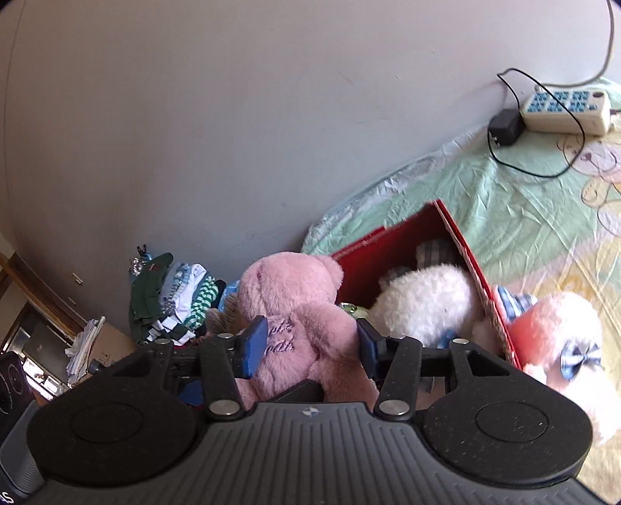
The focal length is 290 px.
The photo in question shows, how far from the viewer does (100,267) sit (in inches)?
43.26

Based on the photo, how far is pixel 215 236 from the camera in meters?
0.78

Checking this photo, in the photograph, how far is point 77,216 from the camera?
889 mm

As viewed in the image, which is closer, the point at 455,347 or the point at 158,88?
the point at 455,347

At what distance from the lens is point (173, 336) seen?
637mm

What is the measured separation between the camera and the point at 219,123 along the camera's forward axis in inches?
21.62

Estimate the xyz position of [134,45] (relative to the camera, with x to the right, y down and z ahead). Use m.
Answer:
(-0.400, -0.464, 0.431)

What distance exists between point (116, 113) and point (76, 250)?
90.1 centimetres

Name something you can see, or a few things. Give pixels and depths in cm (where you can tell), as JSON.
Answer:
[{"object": "open red box", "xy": [458, 237], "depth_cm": 16.8}, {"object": "pink plush bear", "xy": [295, 326], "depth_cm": 12.6}, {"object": "white power strip", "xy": [556, 122]}, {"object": "blue bow", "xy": [572, 363]}, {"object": "green cartoon sheet", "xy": [524, 202], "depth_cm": 28.4}, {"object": "black adapter", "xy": [505, 126], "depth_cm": 34.4}]

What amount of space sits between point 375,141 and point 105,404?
55.2cm

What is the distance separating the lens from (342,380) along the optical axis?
112 mm

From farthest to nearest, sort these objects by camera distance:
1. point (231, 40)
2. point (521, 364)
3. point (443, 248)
point (231, 40) → point (443, 248) → point (521, 364)

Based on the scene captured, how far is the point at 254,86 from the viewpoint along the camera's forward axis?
0.48 m

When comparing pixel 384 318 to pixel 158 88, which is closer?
pixel 384 318

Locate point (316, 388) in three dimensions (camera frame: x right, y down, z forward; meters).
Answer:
(0.002, 0.057, 0.112)

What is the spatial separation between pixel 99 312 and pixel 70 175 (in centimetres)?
117.5

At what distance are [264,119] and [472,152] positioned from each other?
0.40 meters

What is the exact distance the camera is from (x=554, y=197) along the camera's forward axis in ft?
0.82
